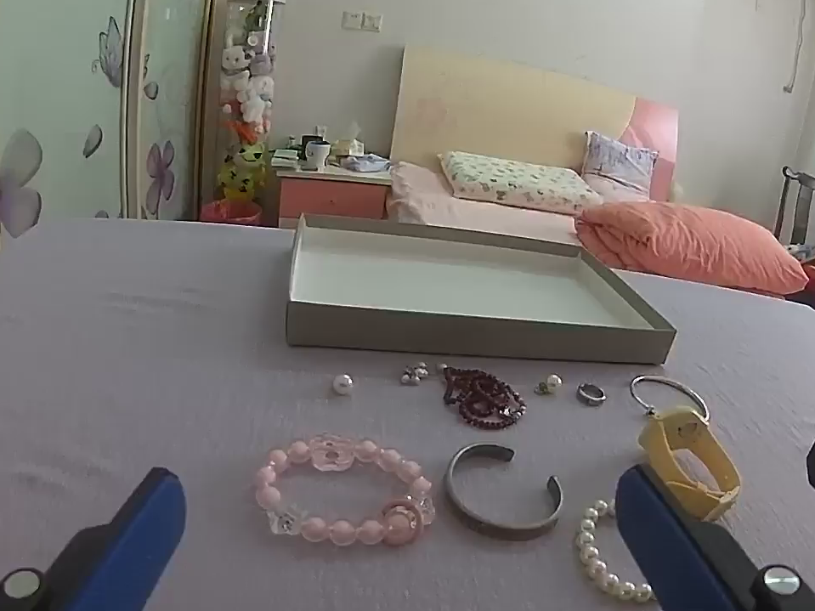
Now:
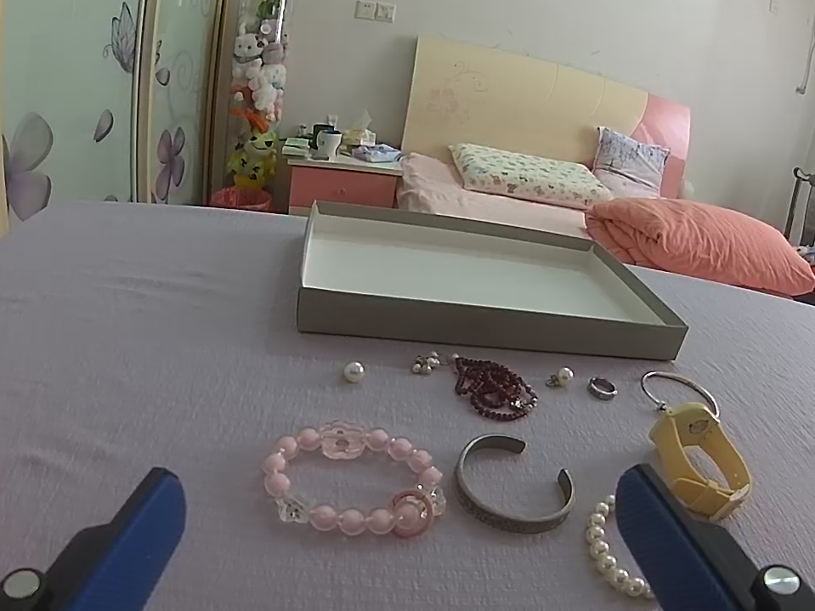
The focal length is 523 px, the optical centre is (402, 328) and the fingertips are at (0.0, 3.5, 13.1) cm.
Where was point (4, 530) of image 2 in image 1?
[2, 546]
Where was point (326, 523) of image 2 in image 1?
[317, 534]
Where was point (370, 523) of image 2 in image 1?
[361, 533]
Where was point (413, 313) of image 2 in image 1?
[401, 324]
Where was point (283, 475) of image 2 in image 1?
[274, 488]
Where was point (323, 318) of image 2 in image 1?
[312, 331]
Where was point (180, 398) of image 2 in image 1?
[172, 413]
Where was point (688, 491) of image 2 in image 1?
[679, 494]
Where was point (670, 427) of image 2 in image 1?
[659, 432]
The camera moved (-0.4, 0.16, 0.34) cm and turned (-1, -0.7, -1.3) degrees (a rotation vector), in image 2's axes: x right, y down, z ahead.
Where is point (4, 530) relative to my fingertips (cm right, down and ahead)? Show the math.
Same point in image 1: (2, 546)
Lens distortion: too large to triangulate
Depth ≈ 17.6 cm
Right of the camera ≈ -18.4 cm
Down from the camera ≈ 9.4 cm
Offset = (right, down, depth) - fingertips = (-18.4, 9.4, 17.6) - (0.0, 3.5, 13.1) = (-18.4, 5.9, 4.5) cm
Would closing now pinch that exact spot? no
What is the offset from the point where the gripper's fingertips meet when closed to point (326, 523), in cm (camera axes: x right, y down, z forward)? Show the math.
Same point in image 1: (317, 534)
Lens distortion: small
Corrected for the turn = (317, 534) rotated by (1, 0.7, 1.3) degrees = (320, 521)
Parallax in x = 320 - 326 = -6 px, too small to triangulate
Depth ≈ 22.1 cm
Right of the camera ≈ -3.4 cm
Down from the camera ≈ 8.7 cm
Offset = (right, down, depth) - fingertips = (-3.4, 8.7, 22.1) - (0.0, 3.5, 13.1) = (-3.4, 5.2, 9.0) cm
Would closing now pinch that exact spot? no
